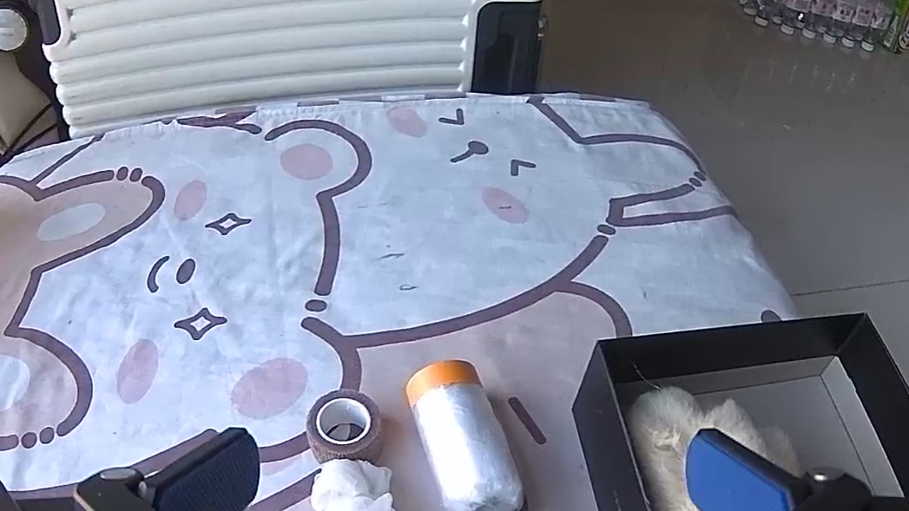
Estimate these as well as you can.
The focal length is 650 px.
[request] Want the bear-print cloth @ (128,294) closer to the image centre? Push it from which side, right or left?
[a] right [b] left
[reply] [b]
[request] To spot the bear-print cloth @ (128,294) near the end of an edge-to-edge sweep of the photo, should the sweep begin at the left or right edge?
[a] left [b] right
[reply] [b]
